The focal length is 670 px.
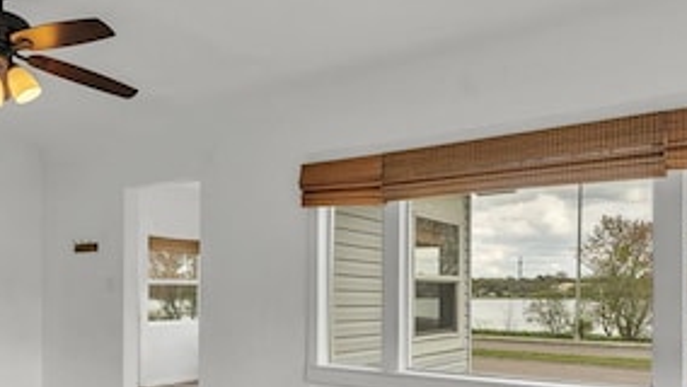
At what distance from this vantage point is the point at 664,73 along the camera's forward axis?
10.9 ft

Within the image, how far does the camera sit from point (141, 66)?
4182 millimetres

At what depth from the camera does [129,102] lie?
16.2ft

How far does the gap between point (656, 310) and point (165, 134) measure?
3690 millimetres

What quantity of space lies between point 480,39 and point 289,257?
1783 mm

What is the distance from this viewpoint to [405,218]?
13.8 feet

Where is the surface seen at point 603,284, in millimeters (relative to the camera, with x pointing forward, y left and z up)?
(3518, -1327, -486)

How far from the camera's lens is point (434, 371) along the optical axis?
3.97 m

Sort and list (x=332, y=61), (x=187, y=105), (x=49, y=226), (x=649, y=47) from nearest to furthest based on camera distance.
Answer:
1. (x=649, y=47)
2. (x=332, y=61)
3. (x=187, y=105)
4. (x=49, y=226)

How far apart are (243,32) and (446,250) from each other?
1.75 m

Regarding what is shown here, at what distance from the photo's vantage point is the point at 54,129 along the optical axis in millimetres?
5545

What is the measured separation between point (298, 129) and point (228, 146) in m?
0.63

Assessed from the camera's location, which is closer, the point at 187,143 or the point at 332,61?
the point at 332,61

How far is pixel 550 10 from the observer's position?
3486 mm

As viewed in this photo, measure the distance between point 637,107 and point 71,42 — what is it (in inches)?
102

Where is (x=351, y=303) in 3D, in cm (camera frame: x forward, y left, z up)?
(439, -5, -75)

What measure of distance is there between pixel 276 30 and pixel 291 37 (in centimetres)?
12

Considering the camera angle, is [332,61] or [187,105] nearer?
[332,61]

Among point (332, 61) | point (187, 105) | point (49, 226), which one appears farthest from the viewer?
point (49, 226)

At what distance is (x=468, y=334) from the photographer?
3931 mm

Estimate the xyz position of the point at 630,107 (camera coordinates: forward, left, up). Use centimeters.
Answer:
(339, -135, 38)

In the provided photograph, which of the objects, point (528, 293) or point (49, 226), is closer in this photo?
point (528, 293)

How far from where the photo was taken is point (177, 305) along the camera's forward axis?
834cm
